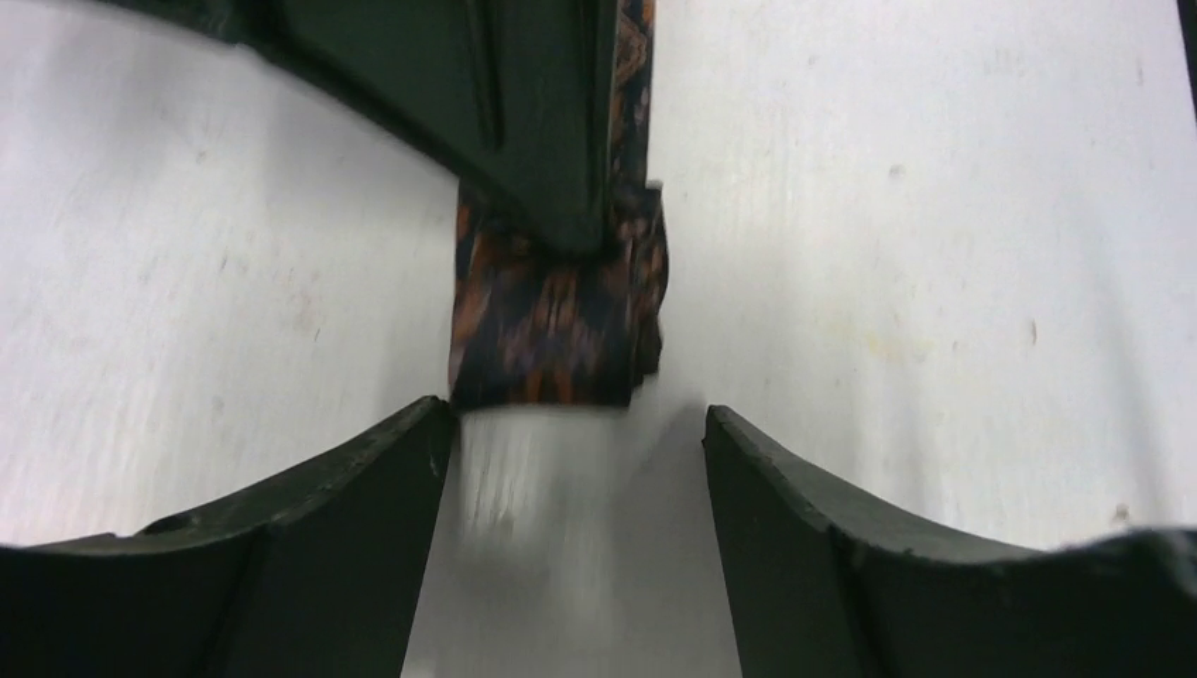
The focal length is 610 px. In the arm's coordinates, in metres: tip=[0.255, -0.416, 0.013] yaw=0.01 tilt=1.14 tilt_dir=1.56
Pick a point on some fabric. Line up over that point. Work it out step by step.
Fabric: pixel (555, 318)
Going straight down, the gripper lands at: (574, 415)
Gap right in the picture ≈ -0.005 m
Gap up in the picture ≈ 0.019 m
Picture right, in the arm's axes = (cos(yaw), sin(yaw)) = (cos(0.01), sin(0.01)) = (1.000, 0.010)
Picture up, in the arm's axes = (-sin(yaw), cos(yaw)) = (-0.010, 1.000)
Move = gap right · picture right + gap up · picture up = -0.005 · (1.000, 0.010) + 0.019 · (-0.010, 1.000) = (-0.005, 0.019) m
Target = tip + move = (0.255, -0.416) + (-0.005, 0.019) = (0.250, -0.397) m
Distance to move = √((-0.005)² + 0.019²) = 0.01965 m
Lined up already (within 0.02 m)? 0.01965 < 0.02, so yes
